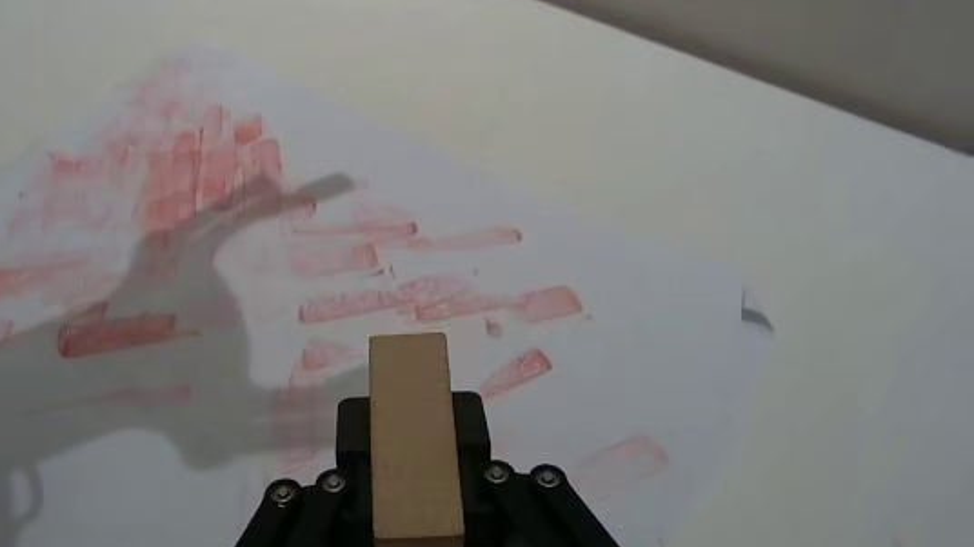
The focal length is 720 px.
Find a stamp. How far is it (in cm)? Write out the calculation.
Pixel: (411, 398)
Edge pixels: (369, 450), (456, 446)
Apparent span = sqrt((456 - 369)^2 + (450 - 446)^2) = 87 px
Real span: about 1.8 cm
Depth = focal length * real span / apparent span = 720 * 1.8 / 87 = 14.9 cm
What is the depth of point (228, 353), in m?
0.244
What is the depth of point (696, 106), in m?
0.299
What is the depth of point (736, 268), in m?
0.252
